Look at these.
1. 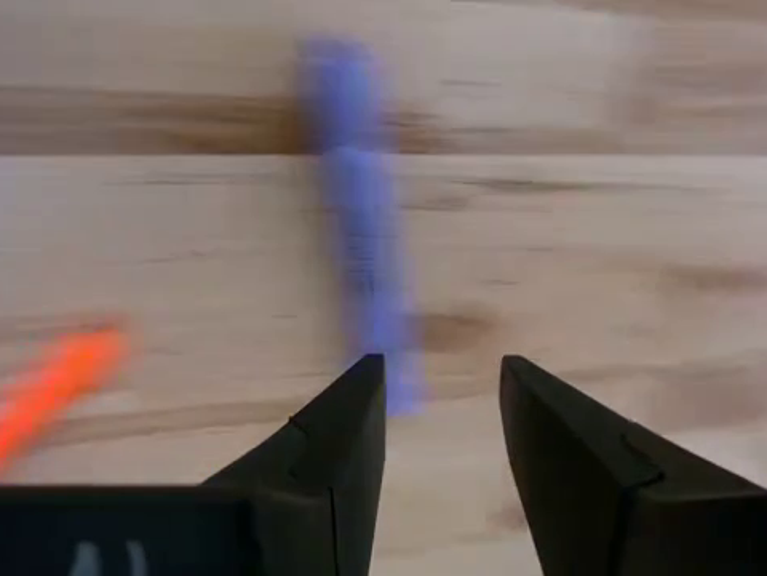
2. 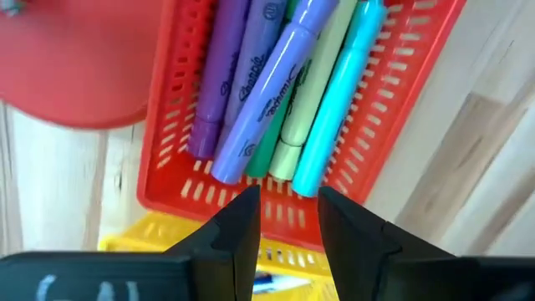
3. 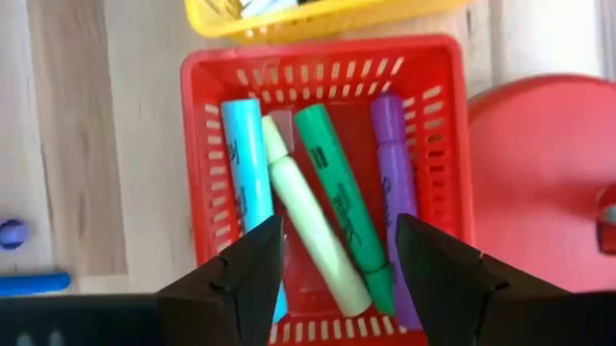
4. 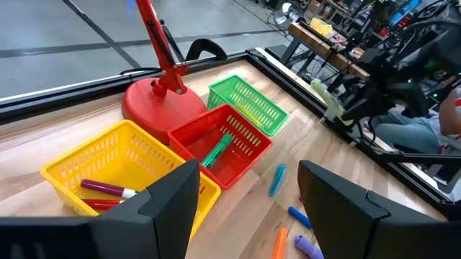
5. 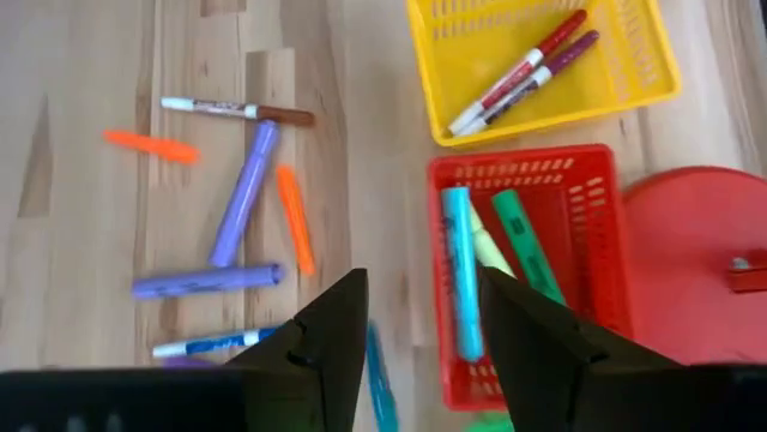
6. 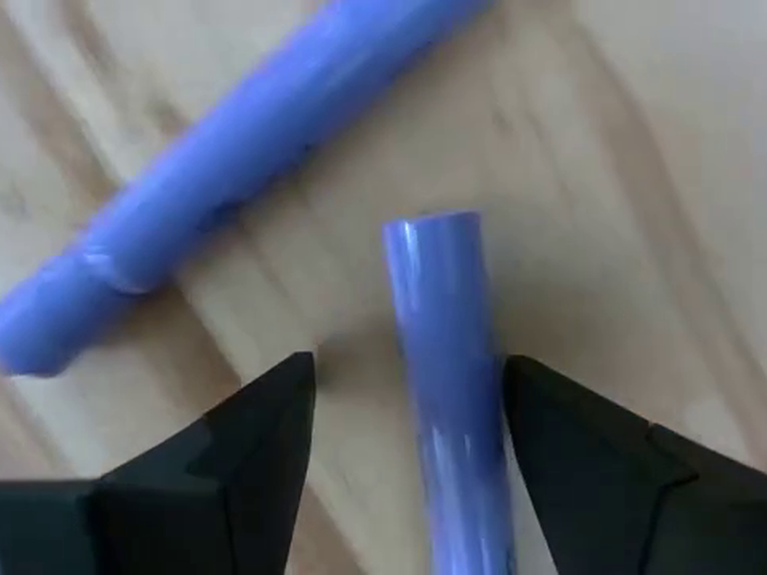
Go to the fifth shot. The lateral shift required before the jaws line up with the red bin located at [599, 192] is 4.8 inches right.
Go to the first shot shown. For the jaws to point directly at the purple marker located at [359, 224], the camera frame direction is up.
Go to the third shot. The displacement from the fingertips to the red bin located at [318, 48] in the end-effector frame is 0.4 inches left, 2.3 inches up and 1.5 inches forward.
